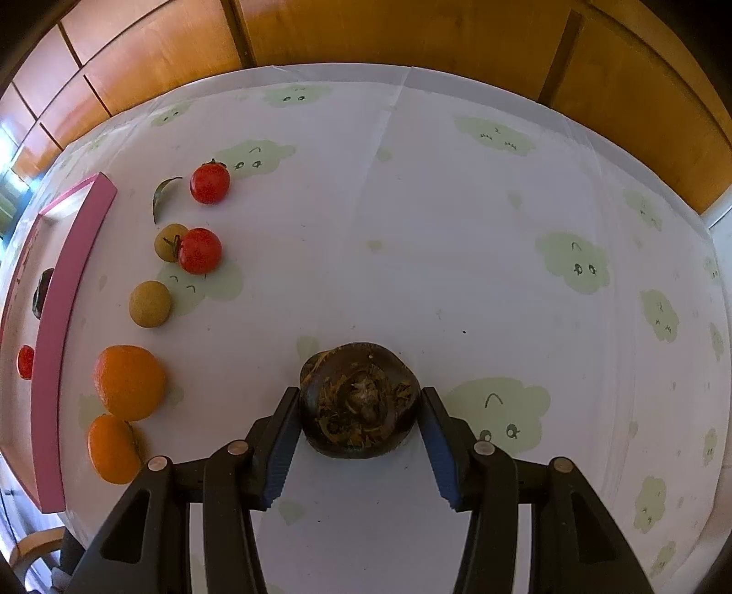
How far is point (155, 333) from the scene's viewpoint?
0.13 m

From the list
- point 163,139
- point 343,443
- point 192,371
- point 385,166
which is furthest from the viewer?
point 163,139

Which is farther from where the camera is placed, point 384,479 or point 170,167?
point 170,167

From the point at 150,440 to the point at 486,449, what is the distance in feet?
0.54

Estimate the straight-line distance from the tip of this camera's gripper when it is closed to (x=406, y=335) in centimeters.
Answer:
3.5

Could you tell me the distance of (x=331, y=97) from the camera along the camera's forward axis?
0.627 feet

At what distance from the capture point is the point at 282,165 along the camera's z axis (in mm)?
166

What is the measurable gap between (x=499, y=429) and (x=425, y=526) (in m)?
0.06

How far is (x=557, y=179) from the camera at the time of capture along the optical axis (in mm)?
160

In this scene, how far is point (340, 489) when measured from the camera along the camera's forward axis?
0.11 m

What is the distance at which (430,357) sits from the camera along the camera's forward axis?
127 millimetres

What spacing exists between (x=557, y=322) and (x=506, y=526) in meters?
0.12

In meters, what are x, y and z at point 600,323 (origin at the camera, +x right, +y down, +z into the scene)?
(0.150, 0.003, 0.127)

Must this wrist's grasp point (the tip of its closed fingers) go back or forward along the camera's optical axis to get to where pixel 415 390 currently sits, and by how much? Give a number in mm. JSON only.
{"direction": "back", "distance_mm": 21}

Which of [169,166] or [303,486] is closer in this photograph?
[303,486]

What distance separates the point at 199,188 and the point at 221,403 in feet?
0.44

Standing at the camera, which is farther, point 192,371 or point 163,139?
point 163,139

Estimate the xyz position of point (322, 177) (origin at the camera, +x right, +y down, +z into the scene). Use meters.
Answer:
(-0.024, -0.089, 0.160)

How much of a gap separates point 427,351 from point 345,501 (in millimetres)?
80

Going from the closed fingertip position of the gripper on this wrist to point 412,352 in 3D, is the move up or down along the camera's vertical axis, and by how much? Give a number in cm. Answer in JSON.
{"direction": "up", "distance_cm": 2.1}

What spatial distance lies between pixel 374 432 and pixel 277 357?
0.06 metres

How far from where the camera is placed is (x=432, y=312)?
0.13m

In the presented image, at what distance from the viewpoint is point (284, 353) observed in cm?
12.9

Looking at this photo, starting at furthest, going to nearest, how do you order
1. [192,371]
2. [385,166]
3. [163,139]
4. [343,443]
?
[163,139]
[385,166]
[192,371]
[343,443]

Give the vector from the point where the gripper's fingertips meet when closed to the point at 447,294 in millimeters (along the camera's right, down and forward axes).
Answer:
(43, -49, 6)

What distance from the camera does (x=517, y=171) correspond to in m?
0.16

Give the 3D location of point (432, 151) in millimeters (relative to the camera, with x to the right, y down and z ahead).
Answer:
(50, -117, 166)
